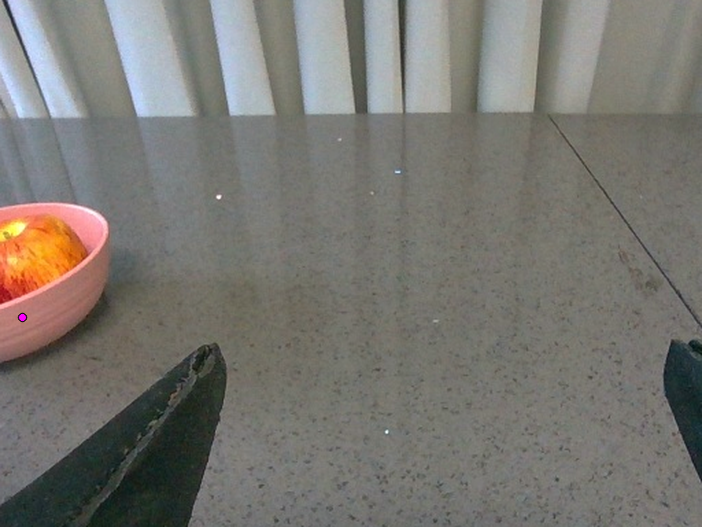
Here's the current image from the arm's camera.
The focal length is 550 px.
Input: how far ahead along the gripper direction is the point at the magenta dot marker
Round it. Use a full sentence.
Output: The forward distance from the fingertips along the gripper's axis to the point at the magenta dot marker is 15 centimeters.
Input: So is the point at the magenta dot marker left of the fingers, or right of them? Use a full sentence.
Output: The point at the magenta dot marker lies to the gripper's left.
